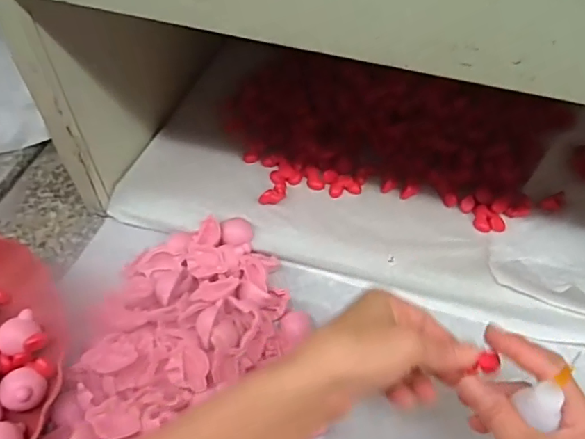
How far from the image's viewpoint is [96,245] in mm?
501

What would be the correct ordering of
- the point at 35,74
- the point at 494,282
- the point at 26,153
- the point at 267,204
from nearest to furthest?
the point at 35,74 → the point at 494,282 → the point at 267,204 → the point at 26,153

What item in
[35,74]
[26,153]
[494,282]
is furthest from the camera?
[26,153]

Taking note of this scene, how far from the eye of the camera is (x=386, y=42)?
0.918ft

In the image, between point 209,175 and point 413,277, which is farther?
point 209,175

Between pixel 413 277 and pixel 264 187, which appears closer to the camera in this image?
pixel 413 277

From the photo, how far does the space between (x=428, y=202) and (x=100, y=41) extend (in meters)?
0.31

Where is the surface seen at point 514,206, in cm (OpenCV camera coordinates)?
(21.6, -1.3, 48.3)

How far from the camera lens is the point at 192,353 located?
39.2 centimetres

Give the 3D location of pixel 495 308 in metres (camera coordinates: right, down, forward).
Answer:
(0.181, 0.079, 0.446)

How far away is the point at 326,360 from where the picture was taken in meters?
0.28

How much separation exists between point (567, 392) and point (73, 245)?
16.63 inches

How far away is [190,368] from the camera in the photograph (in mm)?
386

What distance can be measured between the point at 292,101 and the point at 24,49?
0.27 metres

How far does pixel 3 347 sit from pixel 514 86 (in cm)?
40.4

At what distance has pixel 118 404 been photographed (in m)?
0.39

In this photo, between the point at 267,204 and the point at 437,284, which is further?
the point at 267,204

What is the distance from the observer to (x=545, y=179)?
1.707 ft

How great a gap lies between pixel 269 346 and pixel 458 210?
222 millimetres

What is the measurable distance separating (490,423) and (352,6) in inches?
9.73

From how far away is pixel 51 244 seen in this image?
1.664 feet

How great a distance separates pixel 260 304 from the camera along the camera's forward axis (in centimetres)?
43.4

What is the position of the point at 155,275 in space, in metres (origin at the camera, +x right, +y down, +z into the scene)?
(-0.112, 0.046, 0.459)
